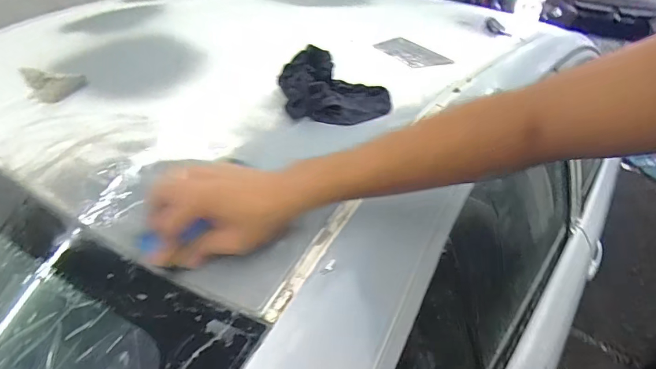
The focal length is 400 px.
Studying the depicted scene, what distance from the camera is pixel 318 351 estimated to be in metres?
0.384

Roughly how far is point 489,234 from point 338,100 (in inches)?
26.13

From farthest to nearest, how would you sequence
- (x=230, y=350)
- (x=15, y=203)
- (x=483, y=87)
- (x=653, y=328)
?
1. (x=653, y=328)
2. (x=483, y=87)
3. (x=15, y=203)
4. (x=230, y=350)

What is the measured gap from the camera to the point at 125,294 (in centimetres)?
39.5

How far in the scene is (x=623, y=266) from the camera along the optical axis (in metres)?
2.017

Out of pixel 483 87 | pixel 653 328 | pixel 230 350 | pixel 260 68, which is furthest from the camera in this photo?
pixel 653 328

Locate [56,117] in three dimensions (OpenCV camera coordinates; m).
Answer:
(-0.378, -0.092, 0.574)

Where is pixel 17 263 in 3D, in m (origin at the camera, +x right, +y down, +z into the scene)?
(-0.328, 0.084, 0.430)

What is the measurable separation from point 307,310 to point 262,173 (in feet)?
0.459

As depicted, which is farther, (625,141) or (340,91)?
(340,91)

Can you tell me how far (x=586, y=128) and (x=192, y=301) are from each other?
0.385 meters

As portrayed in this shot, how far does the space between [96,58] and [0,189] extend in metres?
0.282

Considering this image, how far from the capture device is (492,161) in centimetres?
35.4

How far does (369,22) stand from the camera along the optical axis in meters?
1.093

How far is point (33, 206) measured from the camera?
474mm

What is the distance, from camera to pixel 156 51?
0.688 metres

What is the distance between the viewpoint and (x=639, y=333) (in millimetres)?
1962

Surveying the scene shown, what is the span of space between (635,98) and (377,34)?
36.32 inches

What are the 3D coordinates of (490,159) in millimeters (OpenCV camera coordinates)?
(146, -22, 353)

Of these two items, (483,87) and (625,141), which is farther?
(483,87)

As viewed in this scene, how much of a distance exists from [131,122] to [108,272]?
22.5 centimetres

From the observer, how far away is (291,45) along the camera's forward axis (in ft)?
3.640
